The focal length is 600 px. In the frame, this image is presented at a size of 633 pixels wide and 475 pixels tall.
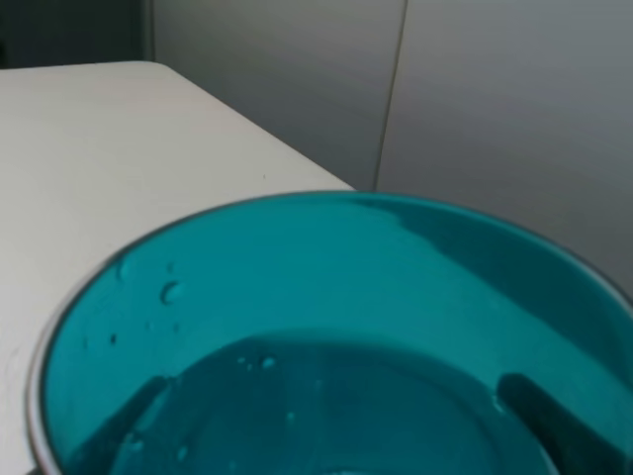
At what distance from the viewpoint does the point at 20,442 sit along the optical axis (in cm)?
22.3
